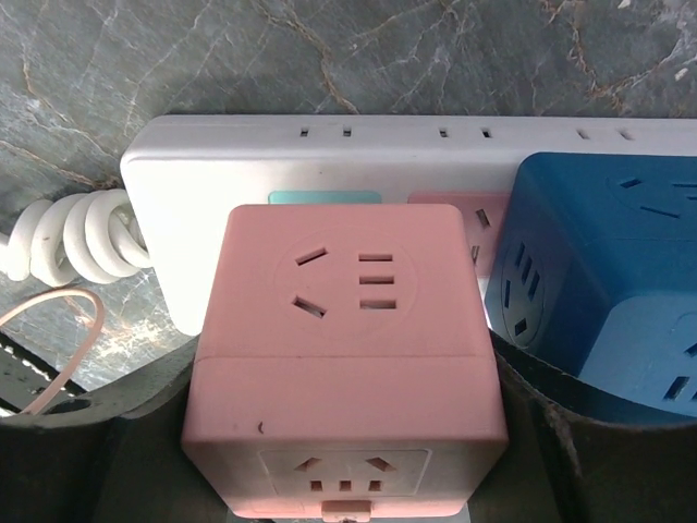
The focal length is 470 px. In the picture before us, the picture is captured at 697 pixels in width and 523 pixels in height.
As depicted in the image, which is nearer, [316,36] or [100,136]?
[316,36]

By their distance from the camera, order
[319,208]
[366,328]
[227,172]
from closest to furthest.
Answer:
[366,328]
[319,208]
[227,172]

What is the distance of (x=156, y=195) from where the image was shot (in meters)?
0.142

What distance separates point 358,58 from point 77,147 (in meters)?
0.103

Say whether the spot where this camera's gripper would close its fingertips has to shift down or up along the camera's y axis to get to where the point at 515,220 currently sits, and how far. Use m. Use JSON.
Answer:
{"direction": "up", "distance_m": 0.029}

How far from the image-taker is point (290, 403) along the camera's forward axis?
3.26 inches

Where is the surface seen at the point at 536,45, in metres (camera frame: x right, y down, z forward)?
(0.056, -0.065, 0.140)

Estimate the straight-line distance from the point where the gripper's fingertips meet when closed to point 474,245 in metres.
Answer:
0.047

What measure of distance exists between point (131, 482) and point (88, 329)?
187 millimetres

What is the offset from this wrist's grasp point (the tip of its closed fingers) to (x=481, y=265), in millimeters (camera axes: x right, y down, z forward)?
(45, -16, 7)

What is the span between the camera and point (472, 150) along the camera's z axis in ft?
0.436

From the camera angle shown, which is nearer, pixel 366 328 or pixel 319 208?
pixel 366 328

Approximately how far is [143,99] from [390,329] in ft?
0.385

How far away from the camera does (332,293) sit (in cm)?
9.8

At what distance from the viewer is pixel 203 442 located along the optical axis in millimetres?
81

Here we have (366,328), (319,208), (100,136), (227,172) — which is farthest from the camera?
(100,136)

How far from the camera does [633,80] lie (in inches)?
5.75

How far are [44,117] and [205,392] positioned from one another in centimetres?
12.8

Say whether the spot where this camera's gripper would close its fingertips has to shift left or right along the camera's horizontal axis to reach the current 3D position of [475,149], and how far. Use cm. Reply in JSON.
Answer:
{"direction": "right", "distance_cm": 3.6}

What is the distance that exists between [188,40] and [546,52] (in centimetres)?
10.8

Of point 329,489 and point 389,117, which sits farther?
point 389,117

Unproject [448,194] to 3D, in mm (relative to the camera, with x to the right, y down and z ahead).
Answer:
(30, -20, 140)

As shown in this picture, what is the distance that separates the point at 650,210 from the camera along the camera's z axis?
0.107 meters

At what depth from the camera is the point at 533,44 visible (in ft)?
0.459

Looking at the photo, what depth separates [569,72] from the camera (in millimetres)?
145

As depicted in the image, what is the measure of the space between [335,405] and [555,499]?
0.121ft

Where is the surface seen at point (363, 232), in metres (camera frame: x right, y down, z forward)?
(0.003, -0.007, 0.110)
